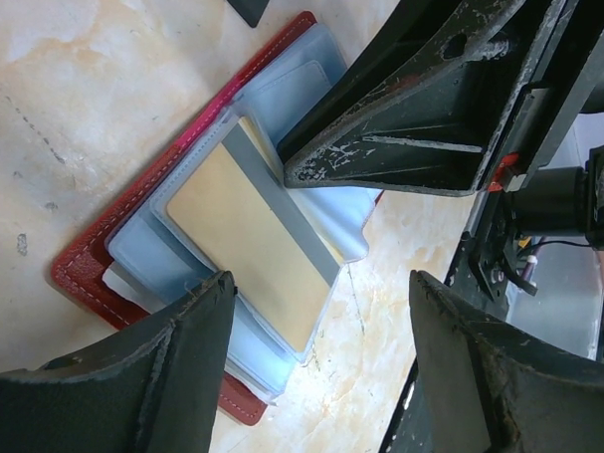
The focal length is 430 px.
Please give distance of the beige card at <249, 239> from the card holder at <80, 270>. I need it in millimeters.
58 mm or so.
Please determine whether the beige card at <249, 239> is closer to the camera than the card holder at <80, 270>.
No.
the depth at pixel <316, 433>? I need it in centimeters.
I'd say 21.4 cm.
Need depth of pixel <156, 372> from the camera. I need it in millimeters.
Somewhere near 81 mm.
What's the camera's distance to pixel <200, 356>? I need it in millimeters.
It's about 109 mm away.
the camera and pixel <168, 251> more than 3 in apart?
Yes.
